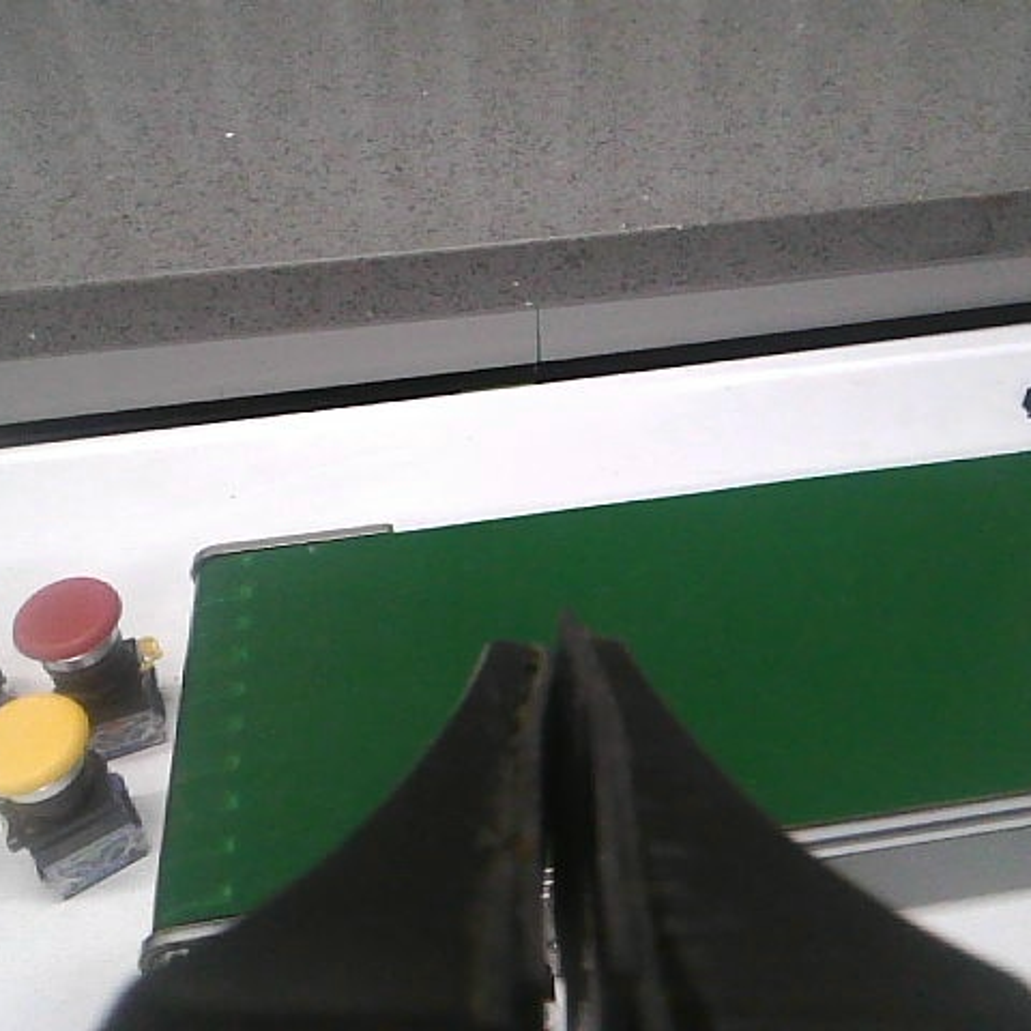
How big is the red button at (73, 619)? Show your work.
Physical span ≈ 3.7 cm
Opposite edges: (16, 619), (119, 619)
Apparent span = 119 − 16 = 103 px
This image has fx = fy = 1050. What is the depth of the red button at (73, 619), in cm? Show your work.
Distance from the camera = focal length × physical span ÷ apparent span = 1050 × 3.7 ÷ 103 = 37.7 cm
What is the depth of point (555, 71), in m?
0.681
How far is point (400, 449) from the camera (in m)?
0.566
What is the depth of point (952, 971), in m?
0.061
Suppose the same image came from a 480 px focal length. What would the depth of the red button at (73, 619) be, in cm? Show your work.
Distance from the camera = focal length × physical span ÷ apparent span = 480 × 3.7 ÷ 103 = 17.2 cm
